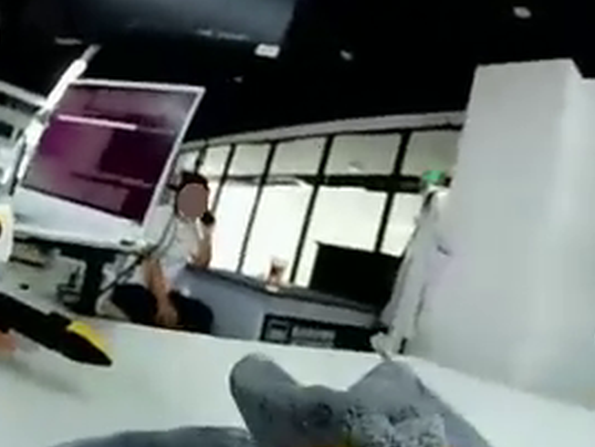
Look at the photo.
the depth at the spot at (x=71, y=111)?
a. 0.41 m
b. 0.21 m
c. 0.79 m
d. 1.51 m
c.

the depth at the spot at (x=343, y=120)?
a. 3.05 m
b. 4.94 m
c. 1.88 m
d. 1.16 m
b.

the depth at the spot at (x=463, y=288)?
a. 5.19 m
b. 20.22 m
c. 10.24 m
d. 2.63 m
d.

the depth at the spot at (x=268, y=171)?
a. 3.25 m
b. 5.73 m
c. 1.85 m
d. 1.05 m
b.

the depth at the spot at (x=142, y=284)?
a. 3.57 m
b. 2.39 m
b.

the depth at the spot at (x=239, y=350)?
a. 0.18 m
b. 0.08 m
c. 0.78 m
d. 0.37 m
c.

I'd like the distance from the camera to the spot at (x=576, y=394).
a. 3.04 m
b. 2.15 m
b.

